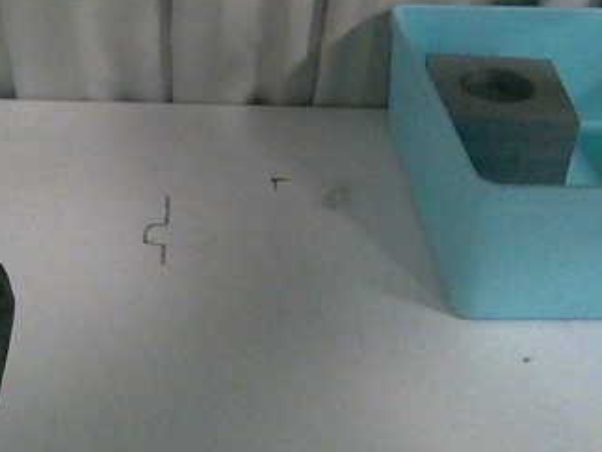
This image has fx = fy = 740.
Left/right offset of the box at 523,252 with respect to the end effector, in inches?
5.8 right
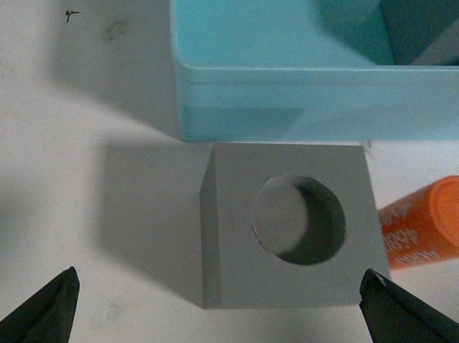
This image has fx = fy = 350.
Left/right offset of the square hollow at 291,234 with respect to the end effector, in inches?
2.0 right
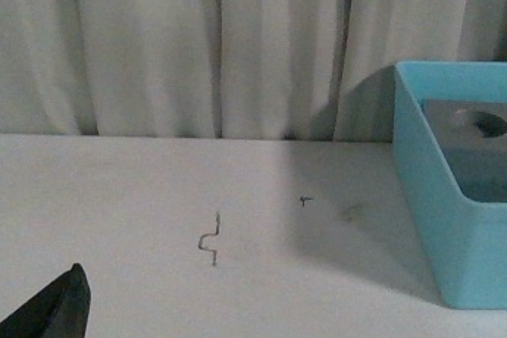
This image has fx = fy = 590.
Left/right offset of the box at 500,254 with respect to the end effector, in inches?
5.9 right
